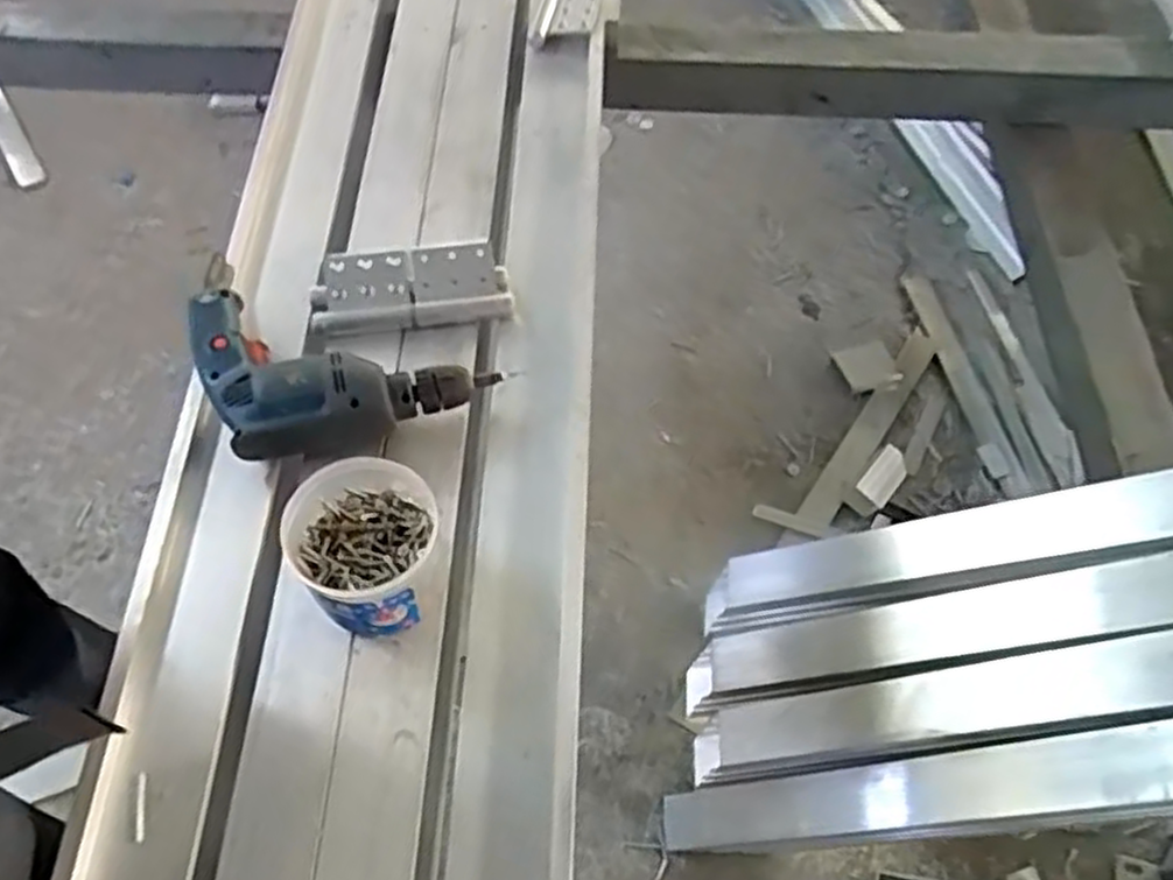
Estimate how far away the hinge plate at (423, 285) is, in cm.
87.2
